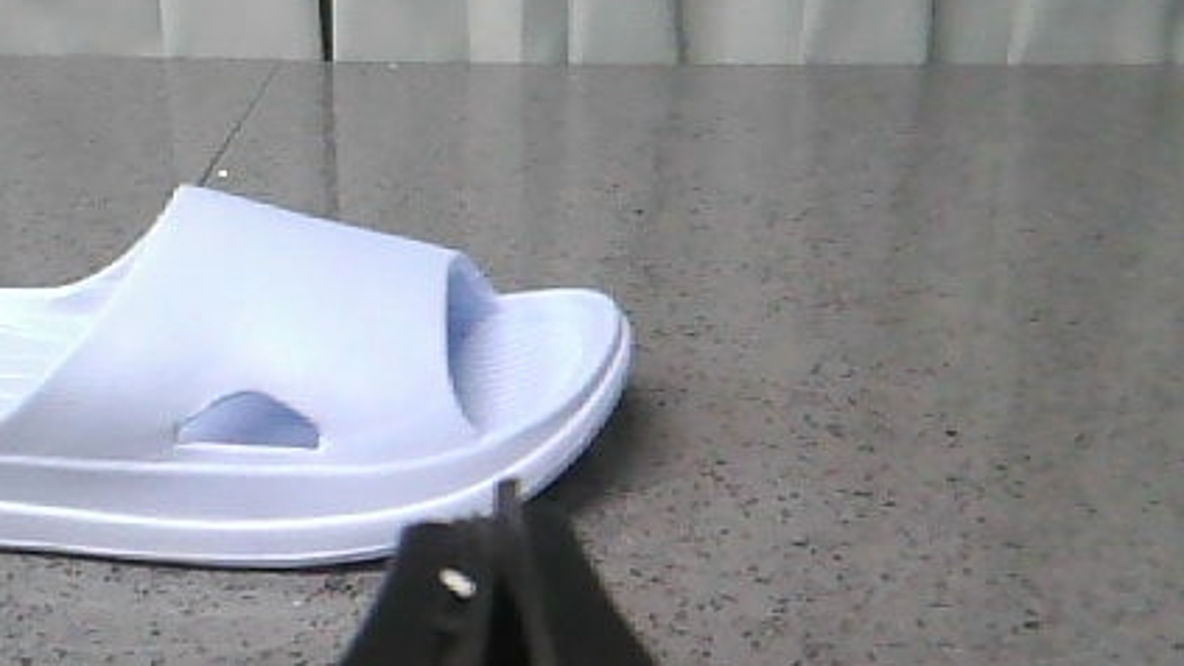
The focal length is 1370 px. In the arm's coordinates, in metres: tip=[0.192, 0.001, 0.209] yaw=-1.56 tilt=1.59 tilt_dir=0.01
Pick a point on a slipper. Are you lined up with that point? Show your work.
Slipper: at (275, 387)
Going straight down, the gripper lands: below the picture
Error right in the picture ≈ -0.048 m
Error up in the picture ≈ 0.177 m
Picture right, in the arm's axes = (cos(yaw), sin(yaw)) = (cos(-1.56), sin(-1.56)) = (0.011, -1.000)
Picture up, in the arm's axes = (-sin(yaw), cos(yaw)) = (1.000, 0.011)
Move = error right * picture right + error up * picture up = -0.048 * (0.011, -1.000) + 0.177 * (1.000, 0.011) = (0.176, 0.050) m
Goal = tip + move = (0.192, 0.001) + (0.176, 0.050) = (0.368, 0.051) m
Distance to move = sqrt(0.176^2 + 0.050^2) = 0.183 m
Lined up (within 0.02 m)? 0.183 >= 0.02, so no
